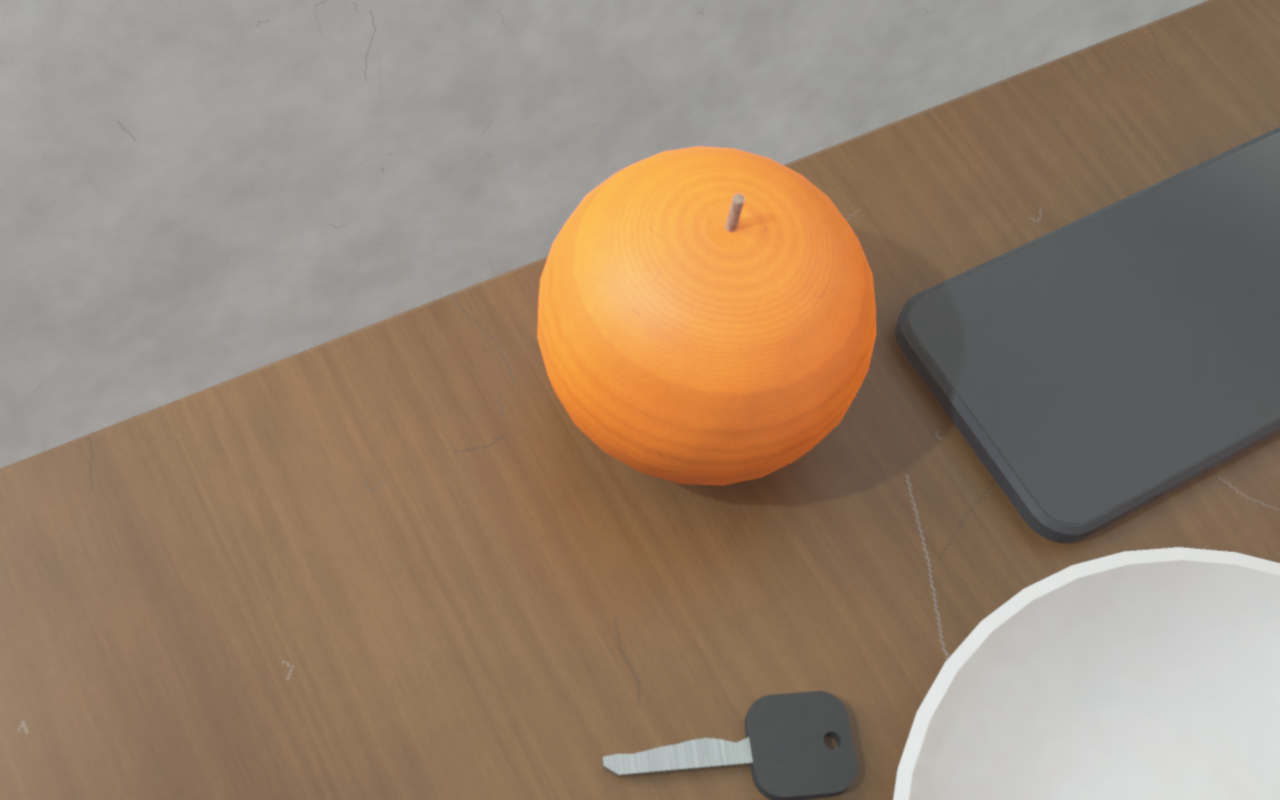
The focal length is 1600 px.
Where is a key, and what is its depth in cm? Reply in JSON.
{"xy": [767, 748], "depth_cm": 34.7}
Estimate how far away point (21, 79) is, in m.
0.597
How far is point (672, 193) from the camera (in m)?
0.336
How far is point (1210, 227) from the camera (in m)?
0.425
